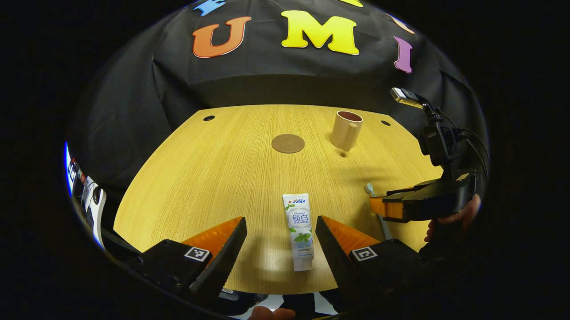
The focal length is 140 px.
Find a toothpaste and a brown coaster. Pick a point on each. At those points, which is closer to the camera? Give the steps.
Toothpaste: at (295, 201), depth: about 21.4 cm
Brown coaster: at (287, 143), depth: about 34.5 cm
Comparison: 21.4 < 34.5
Closer: toothpaste
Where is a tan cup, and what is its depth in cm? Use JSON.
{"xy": [347, 127], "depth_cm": 28.5}
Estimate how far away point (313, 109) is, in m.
0.528
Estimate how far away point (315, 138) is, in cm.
37.0
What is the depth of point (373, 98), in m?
0.511
